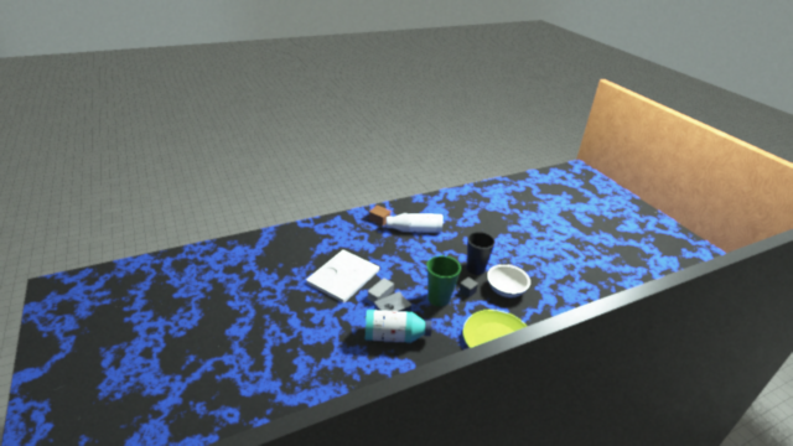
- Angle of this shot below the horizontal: 35 deg
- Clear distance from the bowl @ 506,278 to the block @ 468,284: 2.6cm
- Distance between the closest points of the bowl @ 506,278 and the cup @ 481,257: 1.8cm
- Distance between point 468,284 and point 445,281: 10.0cm
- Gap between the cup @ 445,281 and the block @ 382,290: 7.5cm
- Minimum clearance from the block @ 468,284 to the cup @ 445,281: 2.5cm
